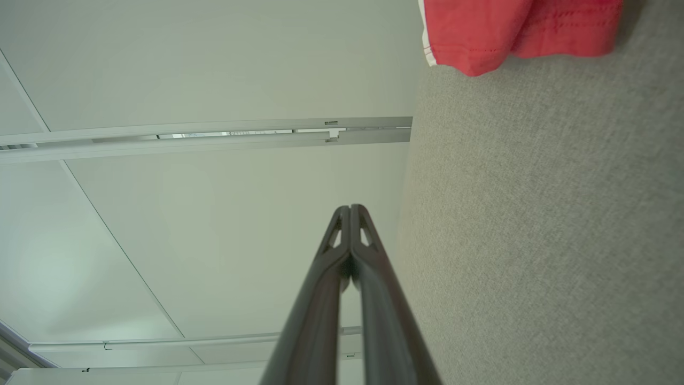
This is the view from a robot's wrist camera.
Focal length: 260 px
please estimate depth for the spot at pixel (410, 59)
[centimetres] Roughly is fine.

63

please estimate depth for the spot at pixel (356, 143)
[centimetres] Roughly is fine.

73

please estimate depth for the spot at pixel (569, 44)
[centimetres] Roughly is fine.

11

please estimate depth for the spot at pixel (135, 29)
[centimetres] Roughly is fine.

55

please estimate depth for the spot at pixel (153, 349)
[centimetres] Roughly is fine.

122

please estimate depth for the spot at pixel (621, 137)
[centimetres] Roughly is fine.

11

